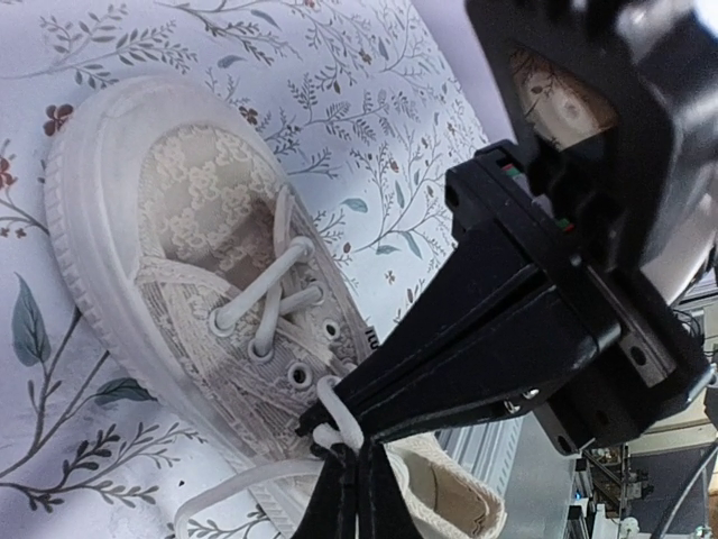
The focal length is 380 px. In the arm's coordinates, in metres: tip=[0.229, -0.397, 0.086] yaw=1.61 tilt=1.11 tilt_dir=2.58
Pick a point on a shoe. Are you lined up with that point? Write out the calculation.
Shoe: at (200, 272)
Spot straight below the gripper: (302, 451)
Offset right in the image ≈ -0.035 m
Offset up in the image ≈ 0.050 m
Image right, in the arm's axes = (cos(yaw), sin(yaw)) = (cos(1.61), sin(1.61)) = (-0.039, 0.999)
Image up, in the arm's axes = (-sin(yaw), cos(yaw)) = (-0.999, -0.039)
Move = offset right * image right + offset up * image up = -0.035 * (-0.039, 0.999) + 0.050 * (-0.999, -0.039) = (-0.049, -0.037) m
Goal = tip + move = (0.229, -0.397) + (-0.049, -0.037) = (0.180, -0.434) m
Distance to move = sqrt((-0.049)^2 + (-0.037)^2) = 0.061 m
Lined up (within 0.02 m)? 0.061 >= 0.02, so no
